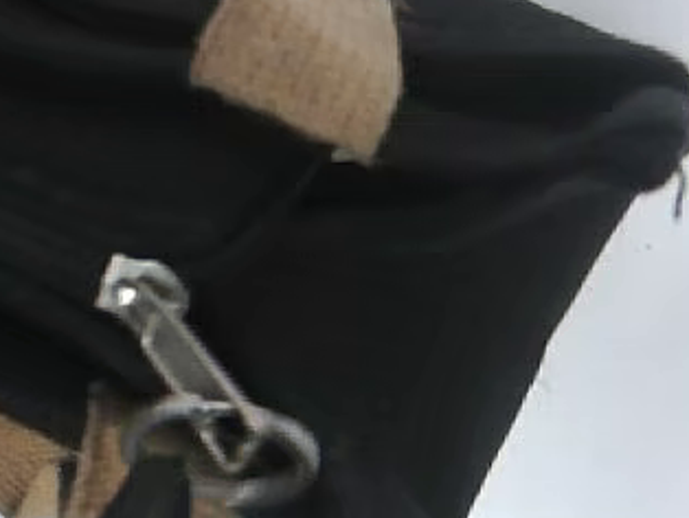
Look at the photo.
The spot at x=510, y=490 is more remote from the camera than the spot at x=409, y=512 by 0.225 m.
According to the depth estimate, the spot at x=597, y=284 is 0.317 m from the camera.
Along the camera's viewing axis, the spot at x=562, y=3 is 0.306 m out.
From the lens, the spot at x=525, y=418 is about 0.324 m away.
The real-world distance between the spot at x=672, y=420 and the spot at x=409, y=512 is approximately 0.236 m.
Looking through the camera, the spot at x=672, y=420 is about 0.320 m away.
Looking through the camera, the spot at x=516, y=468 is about 0.327 m away.
